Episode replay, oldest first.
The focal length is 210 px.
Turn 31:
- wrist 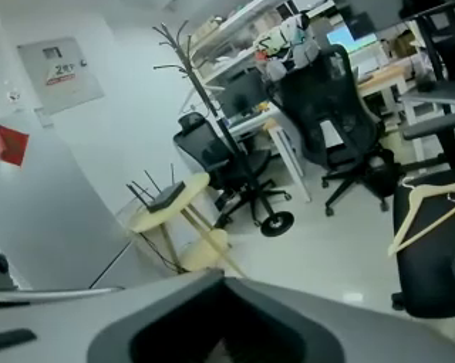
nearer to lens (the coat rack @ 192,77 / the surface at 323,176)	The coat rack @ 192,77.
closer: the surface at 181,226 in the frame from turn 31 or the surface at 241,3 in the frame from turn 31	The surface at 181,226 in the frame from turn 31.
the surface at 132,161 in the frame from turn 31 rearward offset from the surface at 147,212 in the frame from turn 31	26 cm.
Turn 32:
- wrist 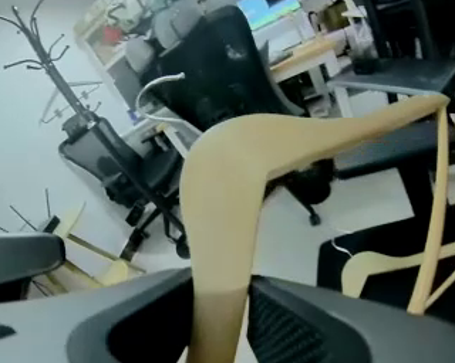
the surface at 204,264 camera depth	10 cm.
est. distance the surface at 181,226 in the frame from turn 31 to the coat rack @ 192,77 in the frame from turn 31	118 cm.
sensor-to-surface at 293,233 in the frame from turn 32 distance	112 cm.
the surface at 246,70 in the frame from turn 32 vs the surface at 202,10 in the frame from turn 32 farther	The surface at 246,70 in the frame from turn 32.
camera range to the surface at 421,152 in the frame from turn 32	29 cm.
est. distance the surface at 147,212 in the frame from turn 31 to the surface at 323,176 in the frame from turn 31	144 cm.
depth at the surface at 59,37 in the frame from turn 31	118 cm.
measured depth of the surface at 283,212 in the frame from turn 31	181 cm.
